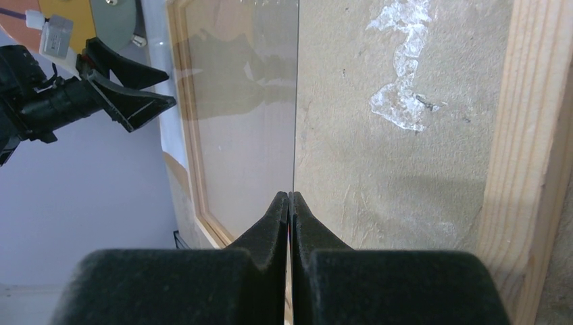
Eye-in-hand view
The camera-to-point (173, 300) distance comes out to 3cm.
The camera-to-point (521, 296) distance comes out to 10cm.
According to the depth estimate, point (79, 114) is 44cm from the camera.
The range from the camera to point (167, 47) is 50cm.
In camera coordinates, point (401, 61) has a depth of 13cm.
